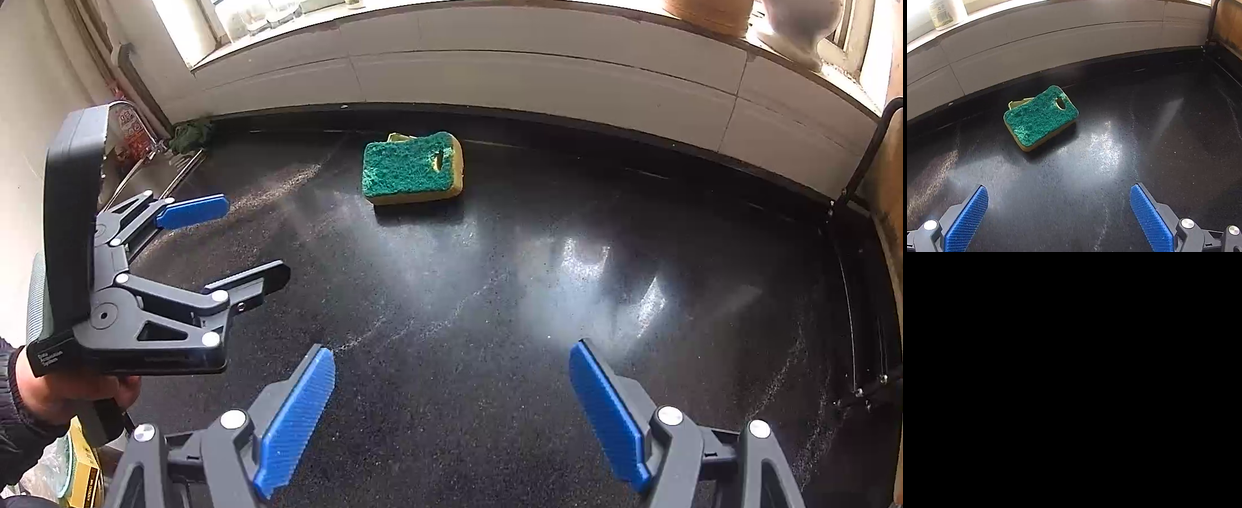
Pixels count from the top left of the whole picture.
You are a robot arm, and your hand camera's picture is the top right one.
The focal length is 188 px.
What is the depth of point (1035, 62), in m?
0.32
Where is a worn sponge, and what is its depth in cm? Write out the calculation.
Location: (1041, 122)
Opposite edges: (1012, 135), (1069, 98)
Apparent span = sqrt((1069 - 1012)^2 + (135 - 98)^2) = 68 px
Actual span: about 9.9 cm
Distance = focal length * actual span / apparent span = 188 * 9.9 / 68 = 27.4 cm
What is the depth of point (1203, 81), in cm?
34.5
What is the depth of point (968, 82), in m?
0.31
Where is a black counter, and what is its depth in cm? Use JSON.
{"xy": [1057, 242], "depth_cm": 19.4}
